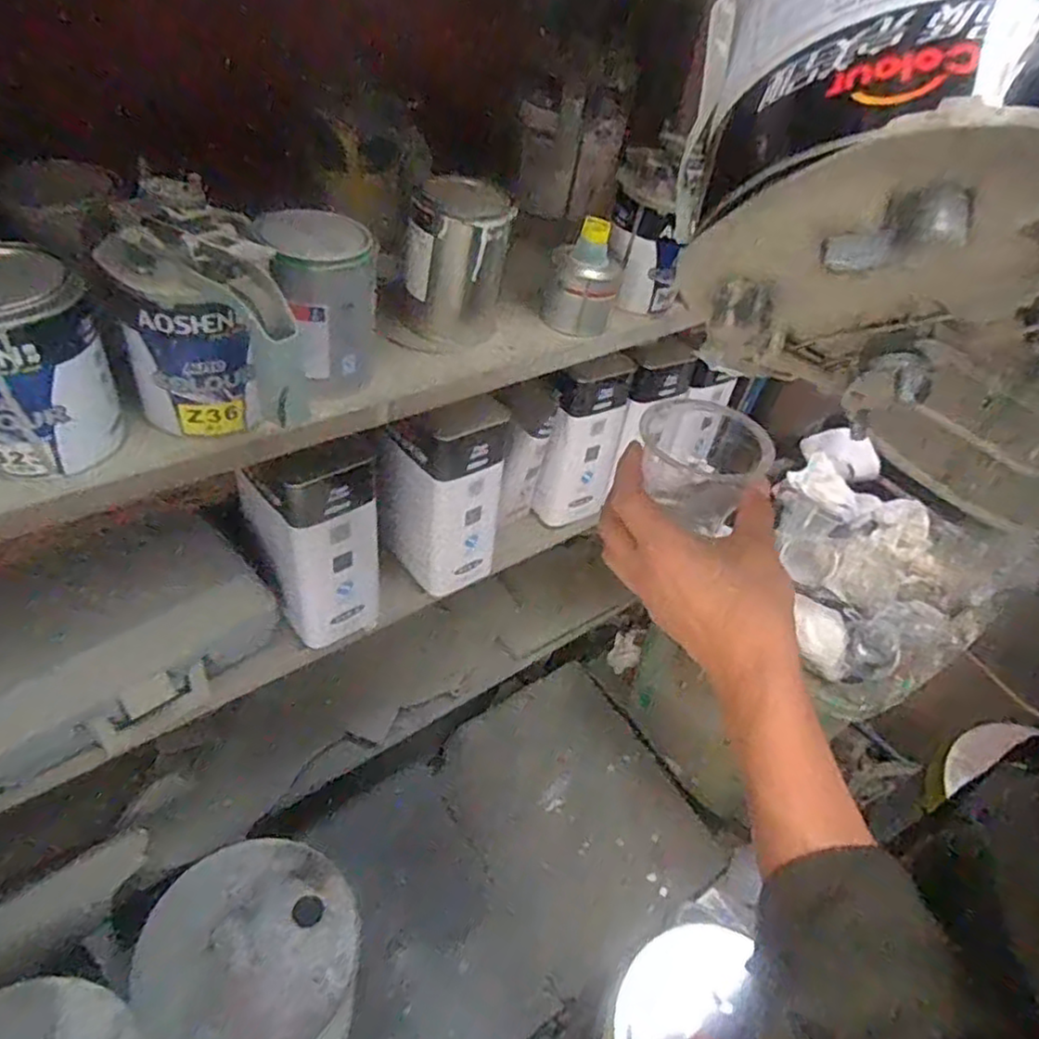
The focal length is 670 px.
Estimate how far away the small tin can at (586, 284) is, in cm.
76.3
